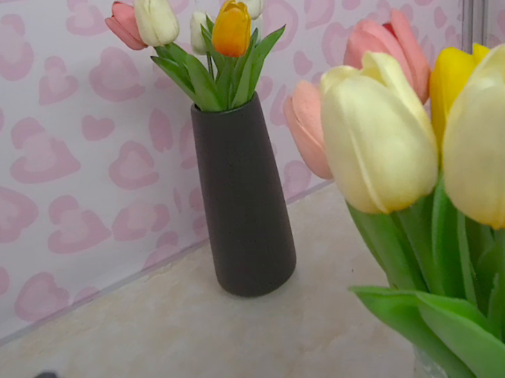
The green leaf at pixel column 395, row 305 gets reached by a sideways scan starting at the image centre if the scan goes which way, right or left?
right
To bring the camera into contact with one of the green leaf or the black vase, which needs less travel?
the green leaf
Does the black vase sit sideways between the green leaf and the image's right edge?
no
